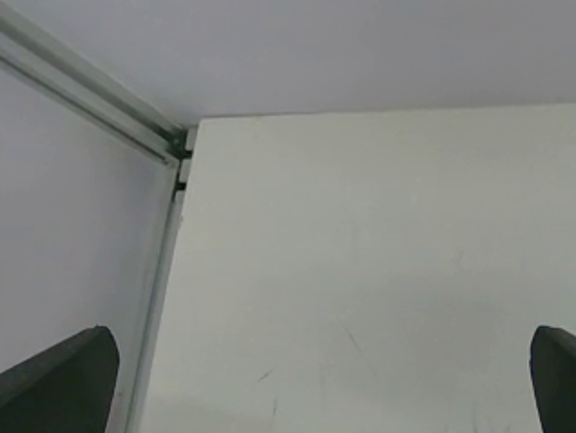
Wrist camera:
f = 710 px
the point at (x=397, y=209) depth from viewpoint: 521 millimeters.
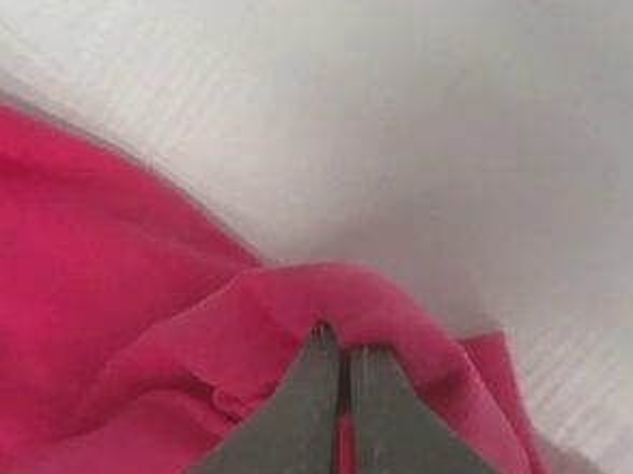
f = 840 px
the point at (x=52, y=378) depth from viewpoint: 272 millimeters.
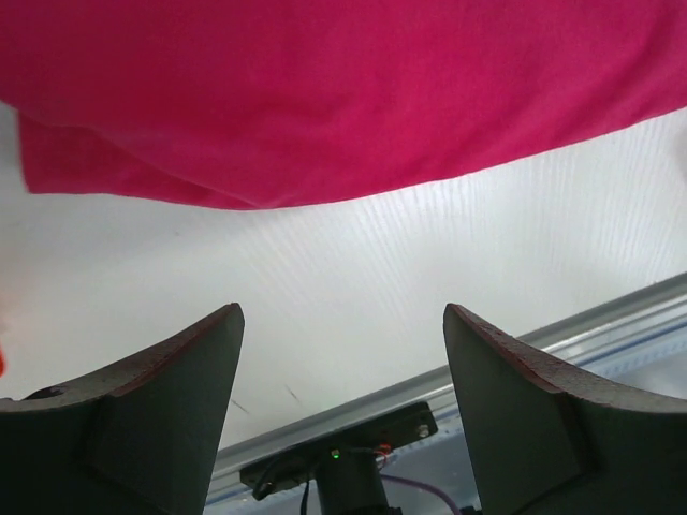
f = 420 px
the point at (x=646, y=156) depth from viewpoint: 239 millimeters.
